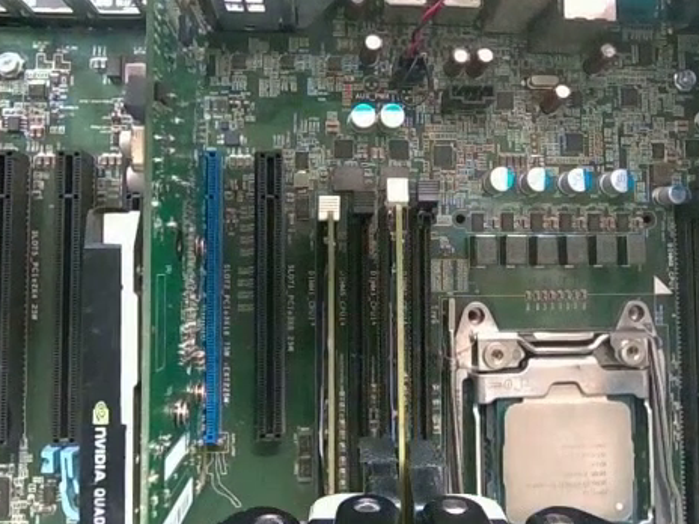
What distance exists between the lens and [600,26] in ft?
0.589

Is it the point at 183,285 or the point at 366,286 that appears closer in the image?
the point at 183,285

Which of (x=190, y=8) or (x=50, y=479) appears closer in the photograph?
(x=190, y=8)

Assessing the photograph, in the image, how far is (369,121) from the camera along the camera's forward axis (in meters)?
0.190

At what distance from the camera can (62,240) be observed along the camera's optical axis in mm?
187

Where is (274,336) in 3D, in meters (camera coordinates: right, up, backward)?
(-0.023, -0.023, -0.189)

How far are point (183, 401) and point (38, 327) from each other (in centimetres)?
6.9

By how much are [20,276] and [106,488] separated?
94 millimetres

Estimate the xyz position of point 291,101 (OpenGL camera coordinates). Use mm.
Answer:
(-19, 53, -197)

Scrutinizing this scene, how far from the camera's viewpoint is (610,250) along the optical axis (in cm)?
19.7

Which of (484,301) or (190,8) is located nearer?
(190,8)

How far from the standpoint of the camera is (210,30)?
0.618 ft

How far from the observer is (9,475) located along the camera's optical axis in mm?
190

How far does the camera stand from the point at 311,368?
196 mm

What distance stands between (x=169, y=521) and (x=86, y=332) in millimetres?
50

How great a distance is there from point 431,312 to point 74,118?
5.22 inches

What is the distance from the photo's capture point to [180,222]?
14.8 cm

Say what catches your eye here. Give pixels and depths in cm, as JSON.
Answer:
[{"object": "green motherboard", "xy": [544, 122], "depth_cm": 20.2}, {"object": "CPU socket", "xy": [567, 447], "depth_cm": 19.4}]
